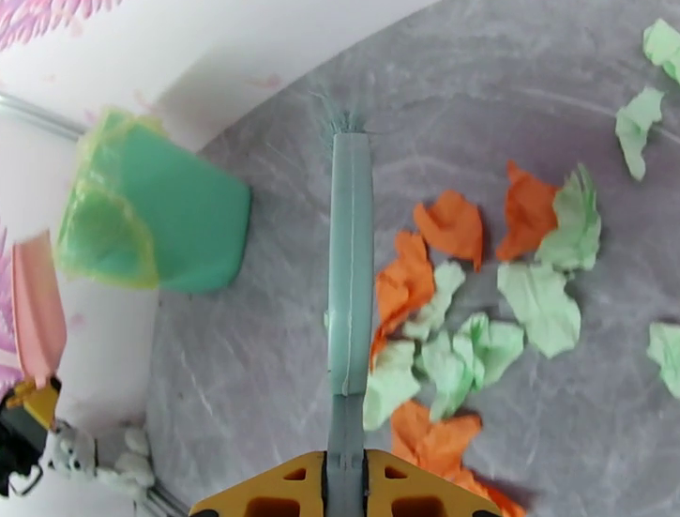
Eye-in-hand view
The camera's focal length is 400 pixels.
(1) How much is the distance from the spot at pixel (x=188, y=98) to the brush at (x=347, y=293)? Reply in plain English.
Solution: Best guess: 28.4 in.
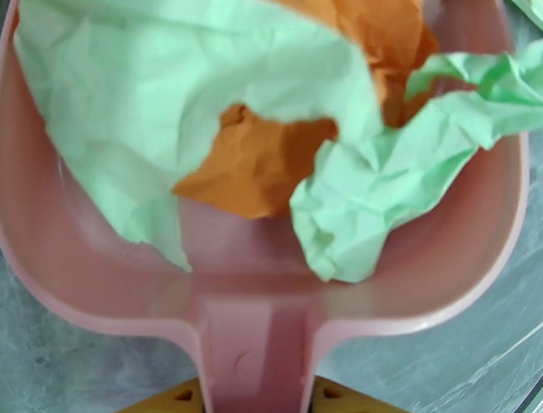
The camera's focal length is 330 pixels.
(2) How much is the distance from the spot at pixel (x=207, y=118) to the spot at pixel (x=387, y=375)? Reply in plain English.
Solution: Best guess: 4.6 in.
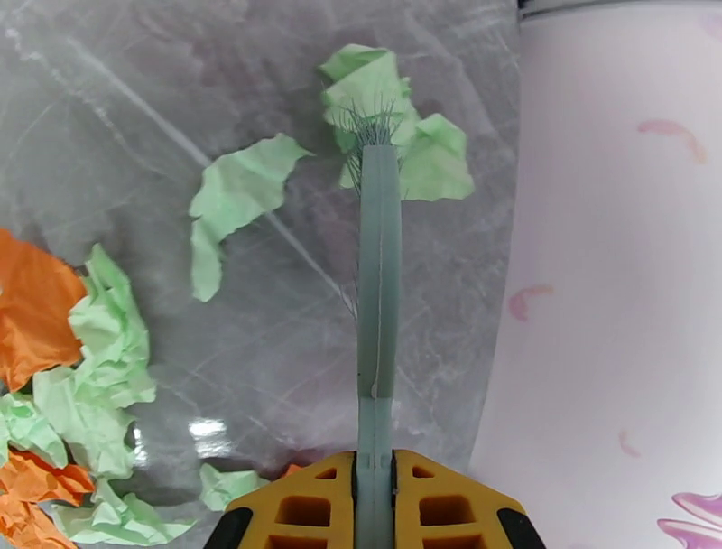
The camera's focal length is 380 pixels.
(3) How much is the distance from the spot at pixel (x=381, y=436) to the brush at (x=377, y=272)? Reply in plain English.
Solution: Best guess: 1.5 in.
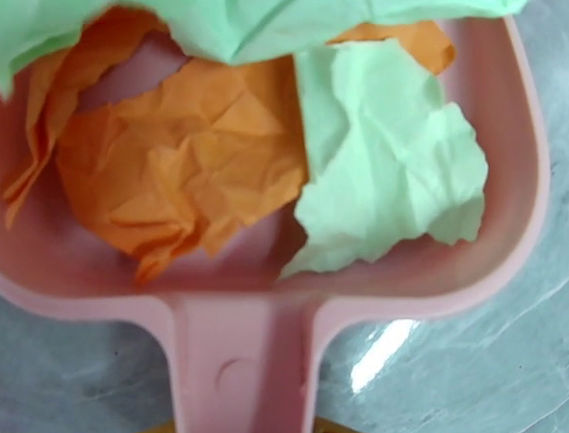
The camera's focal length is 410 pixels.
(4) How much is the distance from the pink dustpan at (x=245, y=355) to the spot at pixel (x=94, y=57)? Reply in plain English.
Solution: Best guess: 2.8 in.
